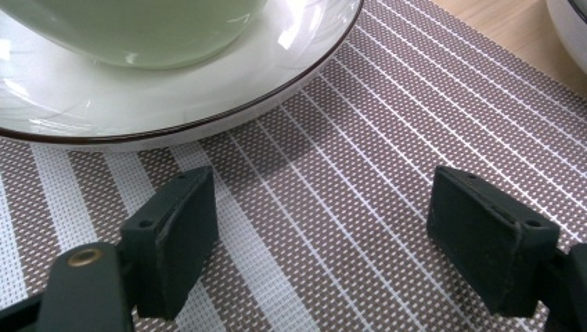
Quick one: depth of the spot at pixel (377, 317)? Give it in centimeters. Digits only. 8.9
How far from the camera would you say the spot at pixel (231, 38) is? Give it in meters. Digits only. 0.130
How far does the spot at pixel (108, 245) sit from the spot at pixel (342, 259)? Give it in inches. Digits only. 2.6
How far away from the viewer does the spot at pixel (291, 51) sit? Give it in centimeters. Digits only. 13.6
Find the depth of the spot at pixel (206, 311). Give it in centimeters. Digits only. 8.9
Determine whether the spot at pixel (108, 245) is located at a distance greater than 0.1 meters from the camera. No.
